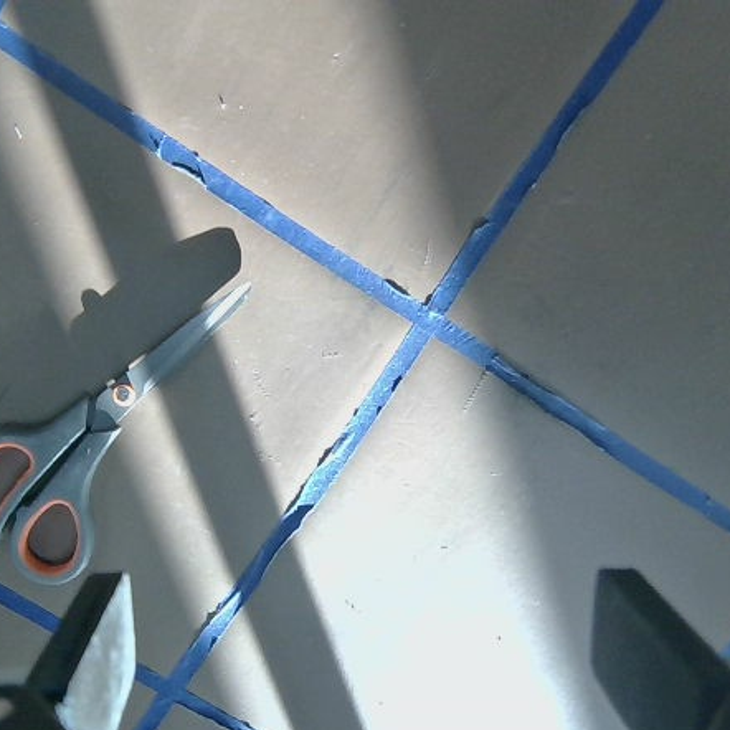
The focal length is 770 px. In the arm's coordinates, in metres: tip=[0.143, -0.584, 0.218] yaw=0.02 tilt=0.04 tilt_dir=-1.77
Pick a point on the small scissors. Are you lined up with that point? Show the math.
Small scissors: pixel (25, 478)
Spot straight below the gripper: (343, 367)
Gap right in the picture ≈ -0.152 m
Gap up in the picture ≈ -0.048 m
Picture right, in the arm's axes = (cos(yaw), sin(yaw)) = (cos(0.02), sin(0.02)) = (1.000, 0.020)
Picture up, in the arm's axes = (-sin(yaw), cos(yaw)) = (-0.020, 1.000)
Move = gap right × picture right + gap up × picture up = -0.152 × (1.000, 0.020) + (-0.048) × (-0.020, 1.000) = (-0.151, -0.051) m
New position = tip + move = (0.143, -0.584) + (-0.151, -0.051) = (-0.008, -0.635) m
Distance to move = √((-0.151)² + (-0.051)²) = 0.159 m
Lined up (within 0.02 m)? 0.159 ≥ 0.02, so no
